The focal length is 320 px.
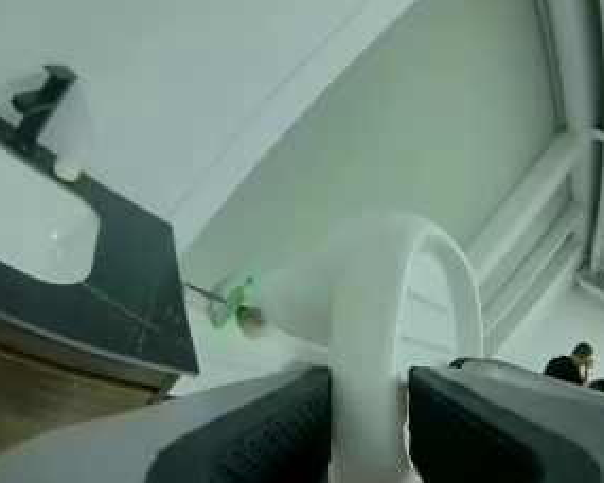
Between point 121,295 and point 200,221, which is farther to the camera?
point 200,221

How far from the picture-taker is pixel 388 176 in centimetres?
127.4

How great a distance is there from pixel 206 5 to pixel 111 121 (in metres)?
0.324

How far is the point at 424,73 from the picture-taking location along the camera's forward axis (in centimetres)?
106.0

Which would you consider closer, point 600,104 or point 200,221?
point 200,221

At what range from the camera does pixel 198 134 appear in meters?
0.745

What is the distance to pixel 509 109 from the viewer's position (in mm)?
1384

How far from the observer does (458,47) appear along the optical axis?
104.6cm

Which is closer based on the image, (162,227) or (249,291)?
(162,227)

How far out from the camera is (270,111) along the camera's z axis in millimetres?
780

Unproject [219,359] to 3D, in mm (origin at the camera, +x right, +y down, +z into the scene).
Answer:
(-316, 439, 1187)

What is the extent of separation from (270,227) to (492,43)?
49.65 inches

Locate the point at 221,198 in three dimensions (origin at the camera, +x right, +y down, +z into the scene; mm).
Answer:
(-217, -114, 856)

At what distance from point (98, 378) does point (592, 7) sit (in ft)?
7.598

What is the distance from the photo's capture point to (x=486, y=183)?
5.378 ft

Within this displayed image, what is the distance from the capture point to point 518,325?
3.010 meters

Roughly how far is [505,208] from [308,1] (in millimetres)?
1833
